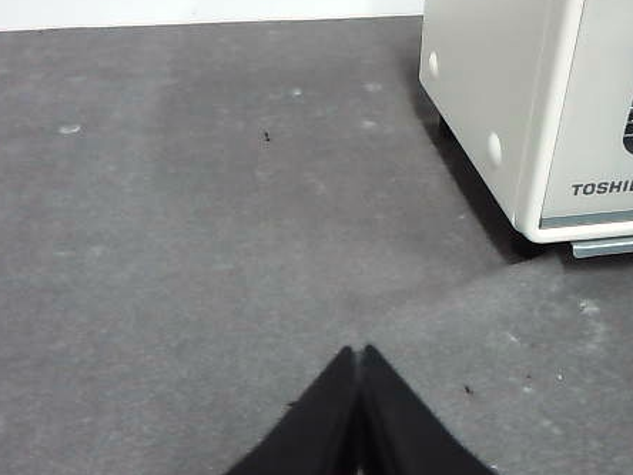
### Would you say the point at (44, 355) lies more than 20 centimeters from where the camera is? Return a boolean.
True

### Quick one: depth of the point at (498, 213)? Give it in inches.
Approx. 14.8 inches

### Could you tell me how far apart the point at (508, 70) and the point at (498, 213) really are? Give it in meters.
Approx. 0.103 meters

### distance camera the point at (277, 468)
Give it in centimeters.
Approx. 8.2 centimeters

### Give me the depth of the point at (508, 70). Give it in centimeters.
Approx. 29.9 centimeters

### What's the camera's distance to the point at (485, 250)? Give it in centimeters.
Approx. 34.8 centimeters

